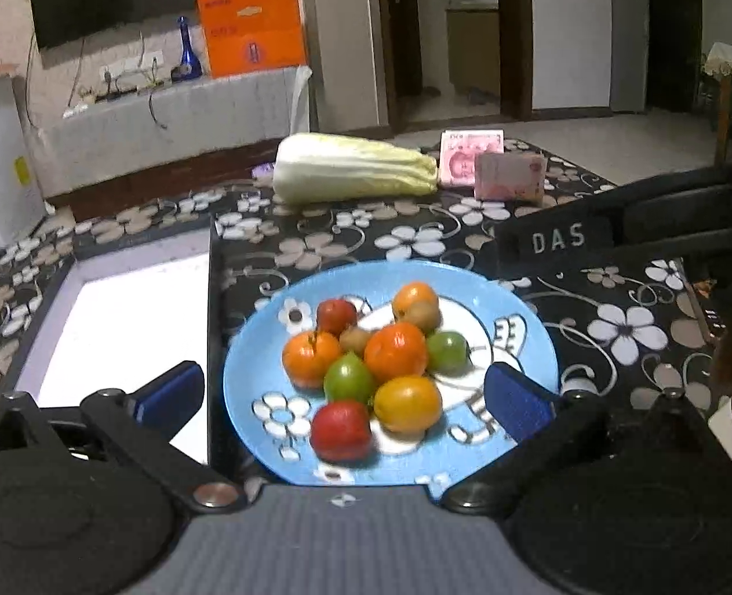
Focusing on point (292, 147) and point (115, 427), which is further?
point (292, 147)

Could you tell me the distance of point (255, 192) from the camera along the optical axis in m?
0.588

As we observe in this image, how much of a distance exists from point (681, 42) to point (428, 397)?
14.321 feet

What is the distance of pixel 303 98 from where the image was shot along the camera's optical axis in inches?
65.97

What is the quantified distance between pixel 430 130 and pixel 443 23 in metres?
1.450

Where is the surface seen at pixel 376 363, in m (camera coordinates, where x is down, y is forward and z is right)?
(0.040, 0.261, 0.006)

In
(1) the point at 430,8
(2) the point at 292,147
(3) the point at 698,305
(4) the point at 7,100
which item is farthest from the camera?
(1) the point at 430,8

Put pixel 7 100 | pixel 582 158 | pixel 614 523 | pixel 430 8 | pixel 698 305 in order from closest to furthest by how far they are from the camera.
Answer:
1. pixel 614 523
2. pixel 698 305
3. pixel 7 100
4. pixel 582 158
5. pixel 430 8

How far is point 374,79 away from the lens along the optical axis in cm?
212.1

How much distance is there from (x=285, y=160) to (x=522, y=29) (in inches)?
99.41

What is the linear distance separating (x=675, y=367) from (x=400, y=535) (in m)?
0.312

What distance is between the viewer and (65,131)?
142.2 cm

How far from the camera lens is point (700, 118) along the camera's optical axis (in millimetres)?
2890

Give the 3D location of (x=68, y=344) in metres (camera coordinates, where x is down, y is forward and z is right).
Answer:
(0.048, 0.329, -0.271)

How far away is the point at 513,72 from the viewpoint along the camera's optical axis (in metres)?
2.463

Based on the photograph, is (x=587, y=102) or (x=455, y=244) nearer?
(x=455, y=244)

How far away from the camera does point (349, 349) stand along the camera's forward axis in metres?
0.288

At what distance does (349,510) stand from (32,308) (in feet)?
1.618

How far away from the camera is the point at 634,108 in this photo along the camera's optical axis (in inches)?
110.55

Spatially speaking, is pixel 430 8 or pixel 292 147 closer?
pixel 292 147

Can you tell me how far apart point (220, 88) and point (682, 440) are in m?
1.851

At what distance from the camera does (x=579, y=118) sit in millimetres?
2674

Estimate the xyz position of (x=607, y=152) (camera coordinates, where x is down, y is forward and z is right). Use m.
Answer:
(-0.790, 2.076, 1.379)
